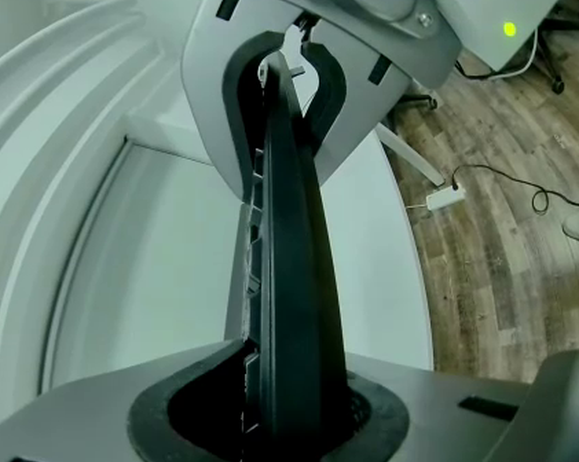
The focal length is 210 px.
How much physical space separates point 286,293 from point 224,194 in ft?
4.498

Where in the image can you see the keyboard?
[289, 261]

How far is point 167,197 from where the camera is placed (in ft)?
3.734

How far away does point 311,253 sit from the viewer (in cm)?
8.3

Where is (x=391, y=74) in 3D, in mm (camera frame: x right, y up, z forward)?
(54, 80, 90)

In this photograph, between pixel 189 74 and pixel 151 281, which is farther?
pixel 151 281

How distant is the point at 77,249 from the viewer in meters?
0.755

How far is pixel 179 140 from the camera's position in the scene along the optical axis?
1201 millimetres

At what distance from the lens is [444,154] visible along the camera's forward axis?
1.266 m

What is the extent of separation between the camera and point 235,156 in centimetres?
12.0

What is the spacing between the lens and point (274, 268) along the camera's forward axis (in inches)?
3.10

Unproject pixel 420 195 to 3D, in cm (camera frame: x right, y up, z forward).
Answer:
(90.9, 24.8, 134.9)

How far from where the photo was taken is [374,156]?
0.699 meters

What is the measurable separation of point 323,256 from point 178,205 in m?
1.281

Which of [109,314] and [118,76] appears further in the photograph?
[118,76]

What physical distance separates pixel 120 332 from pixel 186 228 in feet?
2.189

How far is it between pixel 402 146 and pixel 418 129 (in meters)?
0.724

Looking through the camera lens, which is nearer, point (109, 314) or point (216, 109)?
point (216, 109)
